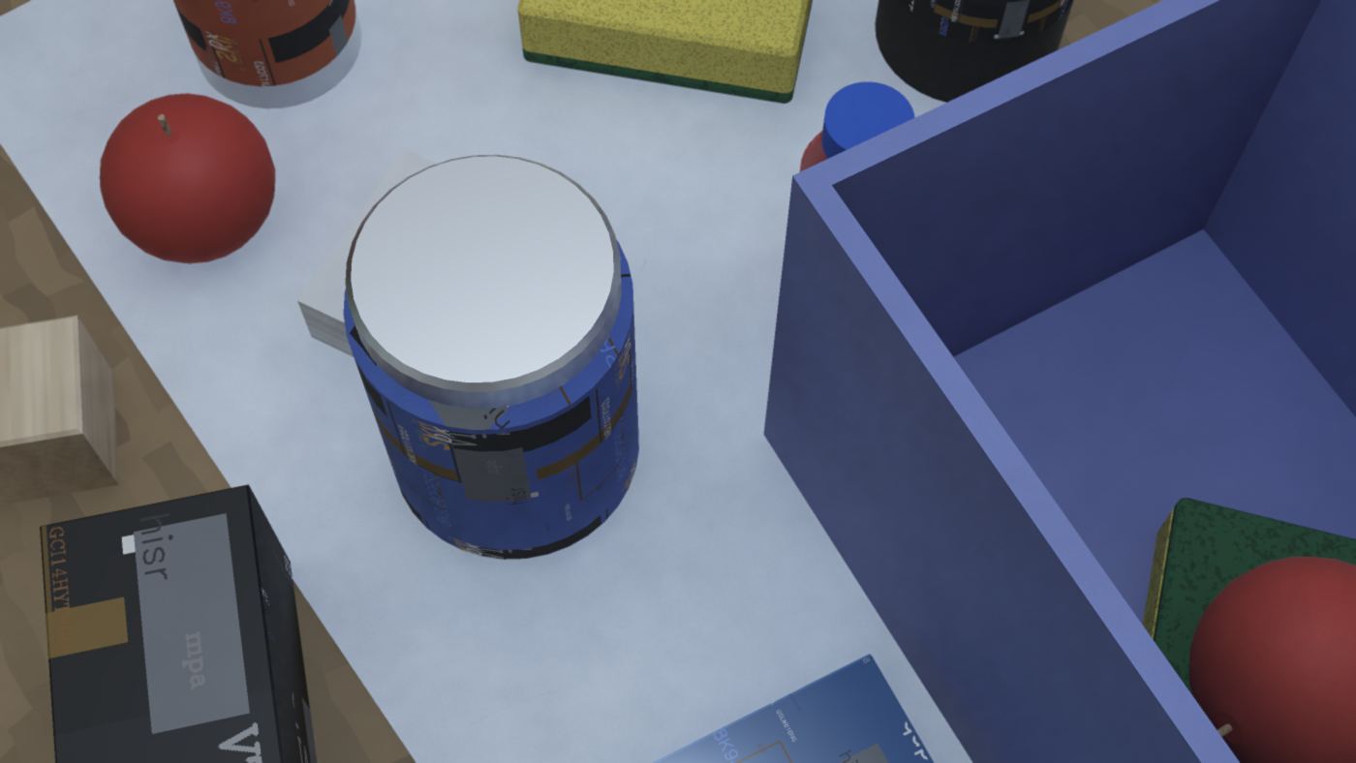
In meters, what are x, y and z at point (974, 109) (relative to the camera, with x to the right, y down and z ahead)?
(0.084, -0.077, 0.498)

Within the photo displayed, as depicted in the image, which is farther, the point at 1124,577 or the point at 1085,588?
the point at 1124,577

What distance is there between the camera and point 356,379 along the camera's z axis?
64.9 cm

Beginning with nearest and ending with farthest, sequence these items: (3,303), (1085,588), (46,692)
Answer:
1. (1085,588)
2. (46,692)
3. (3,303)

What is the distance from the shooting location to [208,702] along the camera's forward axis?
0.523 m

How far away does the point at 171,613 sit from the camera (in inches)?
21.07

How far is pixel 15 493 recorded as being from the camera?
62.0cm

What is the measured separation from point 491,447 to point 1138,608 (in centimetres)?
23.7

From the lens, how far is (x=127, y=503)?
2.060ft

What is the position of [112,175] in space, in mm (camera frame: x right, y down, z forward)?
(-204, -74, 631)

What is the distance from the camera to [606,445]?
0.568 meters

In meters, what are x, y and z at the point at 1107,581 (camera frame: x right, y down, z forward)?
(0.107, 0.050, 0.434)

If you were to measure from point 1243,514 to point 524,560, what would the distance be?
0.247 metres

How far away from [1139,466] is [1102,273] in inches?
3.02

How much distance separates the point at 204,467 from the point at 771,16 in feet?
0.903

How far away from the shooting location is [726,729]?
57.2 centimetres

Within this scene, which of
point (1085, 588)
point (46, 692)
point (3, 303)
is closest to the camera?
point (1085, 588)

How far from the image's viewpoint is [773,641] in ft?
1.983

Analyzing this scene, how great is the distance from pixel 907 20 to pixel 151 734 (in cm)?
38.3

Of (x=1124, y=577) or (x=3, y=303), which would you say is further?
(x=3, y=303)

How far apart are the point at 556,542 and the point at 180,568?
0.423 feet

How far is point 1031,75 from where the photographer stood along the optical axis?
50.4cm
